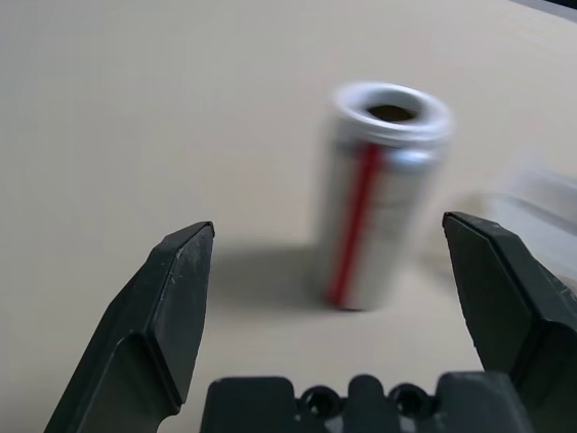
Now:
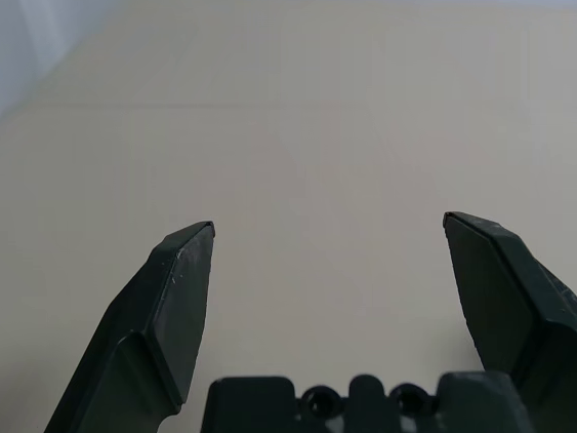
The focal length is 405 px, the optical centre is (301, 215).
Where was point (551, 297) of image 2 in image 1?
on the gripper
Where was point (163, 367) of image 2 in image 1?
on the gripper
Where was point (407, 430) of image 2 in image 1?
on the gripper
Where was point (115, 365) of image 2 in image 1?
on the gripper
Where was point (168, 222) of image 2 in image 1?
out of view
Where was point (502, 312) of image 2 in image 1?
on the gripper
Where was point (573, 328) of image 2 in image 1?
on the gripper
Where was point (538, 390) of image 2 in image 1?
on the gripper
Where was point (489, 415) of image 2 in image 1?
on the gripper
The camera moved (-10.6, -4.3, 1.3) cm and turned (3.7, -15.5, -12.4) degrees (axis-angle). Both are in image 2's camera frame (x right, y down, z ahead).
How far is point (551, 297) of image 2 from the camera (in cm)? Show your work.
Match in image 1: it moves with the camera, so can't triangulate
Depth by eye: about 8.2 cm
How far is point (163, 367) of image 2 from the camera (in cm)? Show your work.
Match in image 1: it moves with the camera, so can't triangulate
Depth by eye: about 8.3 cm
